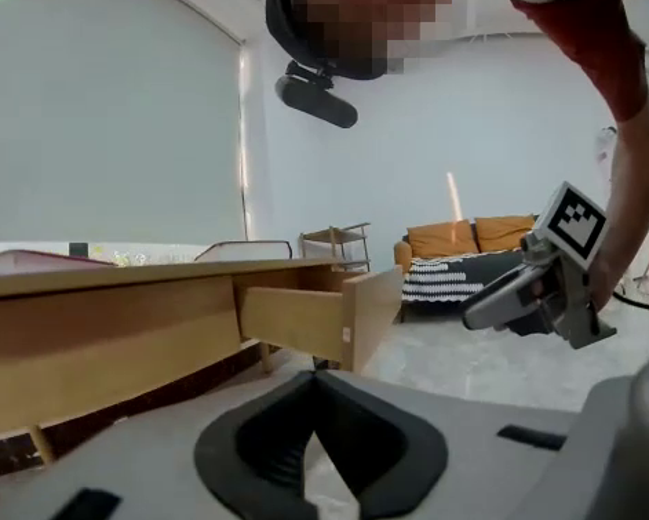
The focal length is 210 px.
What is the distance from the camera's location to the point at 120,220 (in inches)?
23.52

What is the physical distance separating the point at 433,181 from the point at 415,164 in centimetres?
23.7

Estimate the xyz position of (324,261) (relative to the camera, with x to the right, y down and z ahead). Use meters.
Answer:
(0.000, 0.003, 0.475)

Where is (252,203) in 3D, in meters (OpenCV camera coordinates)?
(-0.465, -0.376, 1.286)

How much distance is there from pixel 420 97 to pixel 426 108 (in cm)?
15.5

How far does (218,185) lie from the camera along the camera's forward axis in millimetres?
1102

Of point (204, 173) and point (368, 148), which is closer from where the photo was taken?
point (204, 173)

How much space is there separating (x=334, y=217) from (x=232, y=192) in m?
1.176

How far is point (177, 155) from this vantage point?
2.792 feet

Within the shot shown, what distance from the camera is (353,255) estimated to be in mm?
2050

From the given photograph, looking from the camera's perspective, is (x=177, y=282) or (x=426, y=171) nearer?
(x=177, y=282)

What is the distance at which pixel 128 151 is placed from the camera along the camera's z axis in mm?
619

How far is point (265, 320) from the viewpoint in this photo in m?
0.262

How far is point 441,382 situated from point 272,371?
660 mm

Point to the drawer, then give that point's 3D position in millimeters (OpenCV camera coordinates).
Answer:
(325,317), at (2, 64, 225)

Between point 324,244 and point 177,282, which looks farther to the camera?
point 324,244

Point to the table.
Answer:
(59, 333)

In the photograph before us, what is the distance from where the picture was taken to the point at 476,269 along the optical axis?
1.121 m

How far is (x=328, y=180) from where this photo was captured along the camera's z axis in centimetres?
218.7
